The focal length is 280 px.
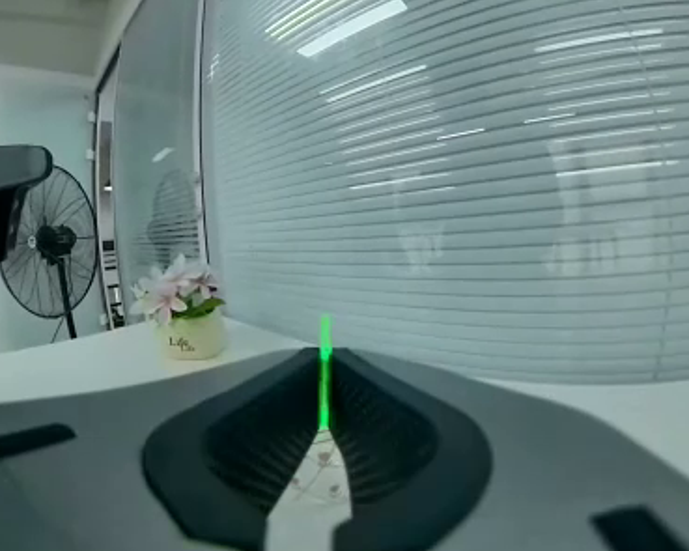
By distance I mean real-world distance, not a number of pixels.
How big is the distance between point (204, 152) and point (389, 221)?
55.3 centimetres

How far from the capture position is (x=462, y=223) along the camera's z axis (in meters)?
0.373

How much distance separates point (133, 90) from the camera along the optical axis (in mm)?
908

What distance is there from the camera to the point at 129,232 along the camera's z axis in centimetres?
109.5

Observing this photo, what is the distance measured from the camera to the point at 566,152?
276mm

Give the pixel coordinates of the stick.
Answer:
[327,374]

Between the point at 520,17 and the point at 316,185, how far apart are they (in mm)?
416

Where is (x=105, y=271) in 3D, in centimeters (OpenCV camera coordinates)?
(-187.0, 5.3, 181.7)

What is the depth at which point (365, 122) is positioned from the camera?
0.411 metres

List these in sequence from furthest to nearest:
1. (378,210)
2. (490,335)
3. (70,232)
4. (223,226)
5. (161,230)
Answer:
(70,232) > (161,230) > (223,226) > (378,210) > (490,335)

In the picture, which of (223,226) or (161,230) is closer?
(223,226)

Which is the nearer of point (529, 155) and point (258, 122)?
point (529, 155)

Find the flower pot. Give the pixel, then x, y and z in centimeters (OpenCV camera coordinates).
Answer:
(187, 314), at (-26.3, 7.5, 44.6)

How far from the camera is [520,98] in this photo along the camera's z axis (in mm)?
285

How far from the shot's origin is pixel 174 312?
43.6 centimetres

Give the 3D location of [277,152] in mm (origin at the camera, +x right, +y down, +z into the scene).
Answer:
(-137, -249, 526)

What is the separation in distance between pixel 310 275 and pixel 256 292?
6.90 inches

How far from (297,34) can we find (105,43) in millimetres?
2225

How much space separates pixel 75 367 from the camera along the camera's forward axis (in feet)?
1.290
